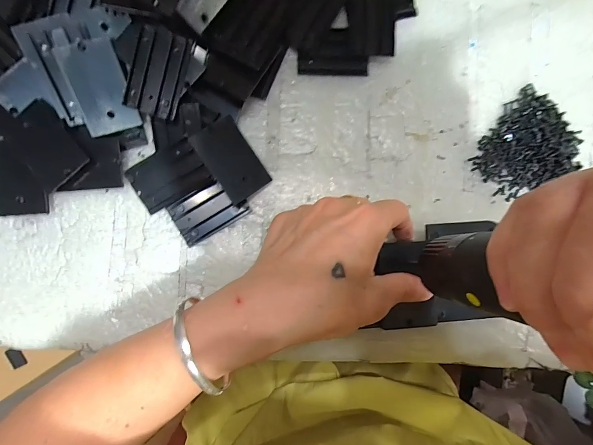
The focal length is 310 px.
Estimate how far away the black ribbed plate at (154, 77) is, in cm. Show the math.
Edge pixels: (164, 27), (142, 115)
Actual size ≈ 6.1 cm
Size in the image = √((164 - 142)² + (115 - 27)²) = 91 px
Distance from the camera = focal length · actual size / size in the image = 310 · 6.1 / 91 = 20.8 cm
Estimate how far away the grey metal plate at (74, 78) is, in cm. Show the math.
Edge pixels: (80, 9), (102, 136)
Actual size ≈ 8.8 cm
Size in the image = √((102 - 80)² + (136 - 9)²) = 129 px
Distance from the camera = focal length · actual size / size in the image = 310 · 8.8 / 129 = 21.1 cm
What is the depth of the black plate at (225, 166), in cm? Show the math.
Edge pixels: (207, 126), (253, 195)
Actual size ≈ 6.1 cm
Size in the image = √((253 - 207)² + (195 - 126)²) = 83 px
Distance from the camera = focal length · actual size / size in the image = 310 · 6.1 / 83 = 22.8 cm
